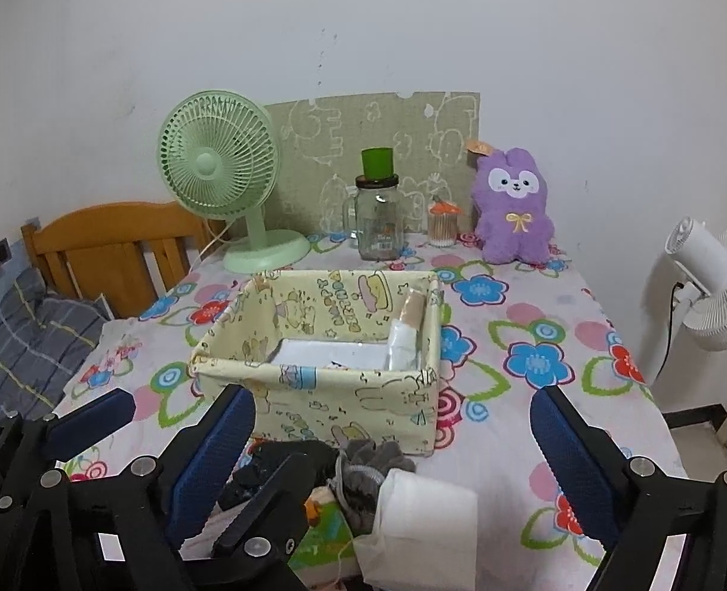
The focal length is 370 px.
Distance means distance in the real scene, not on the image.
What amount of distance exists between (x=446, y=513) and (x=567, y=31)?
30.15 inches

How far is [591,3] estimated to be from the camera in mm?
429

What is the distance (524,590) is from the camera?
0.169 meters

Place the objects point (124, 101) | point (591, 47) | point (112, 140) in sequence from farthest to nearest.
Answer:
point (112, 140), point (124, 101), point (591, 47)

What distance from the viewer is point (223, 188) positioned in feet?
1.713

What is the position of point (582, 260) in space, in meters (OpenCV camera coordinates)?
(0.473, -0.075, 0.695)

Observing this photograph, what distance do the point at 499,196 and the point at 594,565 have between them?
0.541m

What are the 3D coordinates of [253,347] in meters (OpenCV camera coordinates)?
(-0.113, 0.053, 0.366)

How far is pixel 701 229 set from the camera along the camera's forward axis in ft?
1.500

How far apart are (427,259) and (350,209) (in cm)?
22.2

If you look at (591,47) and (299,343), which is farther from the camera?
(591,47)

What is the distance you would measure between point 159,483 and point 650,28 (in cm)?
91.1

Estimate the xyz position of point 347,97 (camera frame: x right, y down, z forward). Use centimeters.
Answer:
(-3.6, -37.6, 62.8)

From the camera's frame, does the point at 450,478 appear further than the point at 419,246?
No

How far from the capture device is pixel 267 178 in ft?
1.760

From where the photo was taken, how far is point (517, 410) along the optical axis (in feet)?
1.032

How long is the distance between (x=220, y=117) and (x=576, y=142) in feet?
2.080

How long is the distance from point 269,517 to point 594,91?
0.781 metres

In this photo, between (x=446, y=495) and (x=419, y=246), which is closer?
(x=446, y=495)

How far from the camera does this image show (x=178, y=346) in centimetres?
45.4

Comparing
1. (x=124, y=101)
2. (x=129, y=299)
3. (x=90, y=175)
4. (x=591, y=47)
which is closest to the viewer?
(x=591, y=47)

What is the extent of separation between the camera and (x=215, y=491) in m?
0.080

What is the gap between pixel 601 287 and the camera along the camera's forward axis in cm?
71.5
